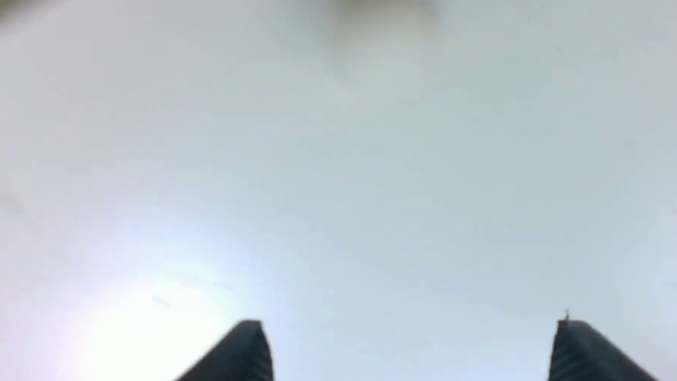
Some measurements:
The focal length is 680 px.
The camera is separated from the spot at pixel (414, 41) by 24 cm.
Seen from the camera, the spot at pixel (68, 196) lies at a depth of 26 cm.
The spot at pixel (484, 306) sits 28 cm from the camera.
